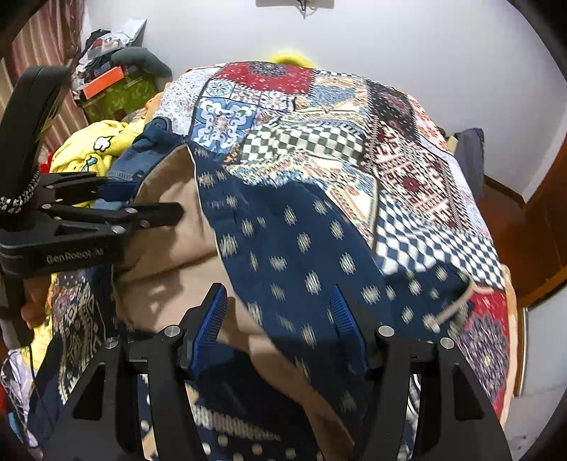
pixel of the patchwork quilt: (x=354, y=117)
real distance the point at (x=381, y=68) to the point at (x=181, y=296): 132 cm
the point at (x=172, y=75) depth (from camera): 110 cm
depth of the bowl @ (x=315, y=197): Not found
